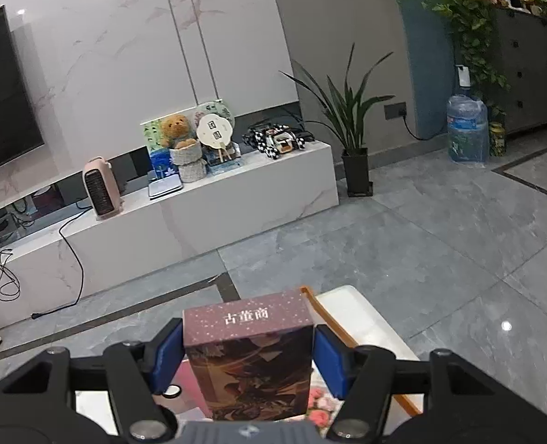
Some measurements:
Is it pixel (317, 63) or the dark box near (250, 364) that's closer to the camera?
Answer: the dark box near (250, 364)
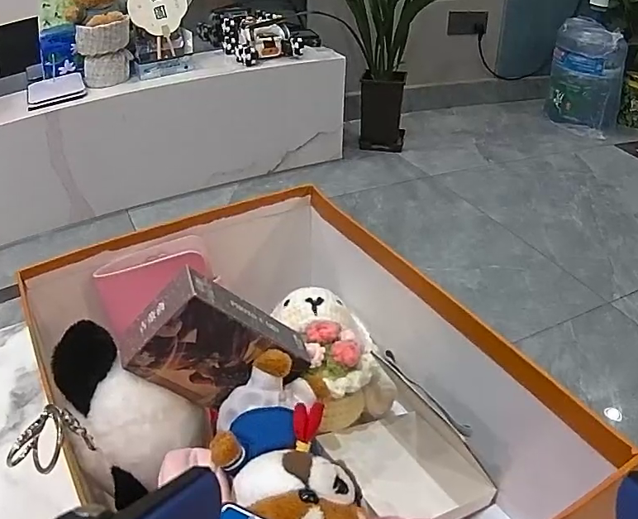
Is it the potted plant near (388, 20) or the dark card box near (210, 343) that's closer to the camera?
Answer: the dark card box
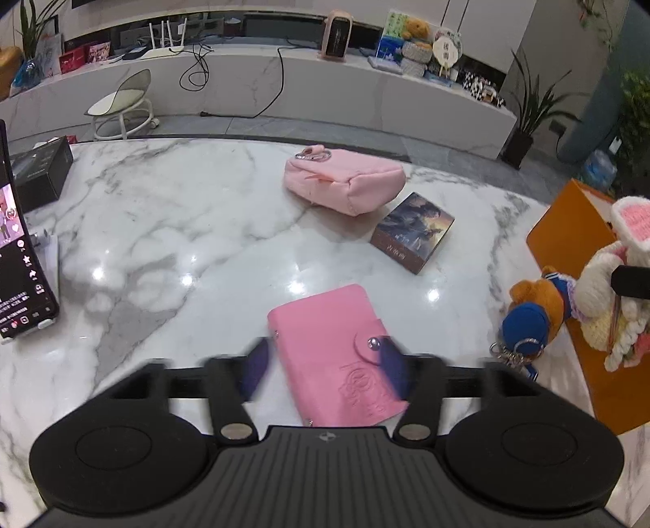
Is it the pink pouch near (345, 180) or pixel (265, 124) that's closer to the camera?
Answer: the pink pouch near (345, 180)
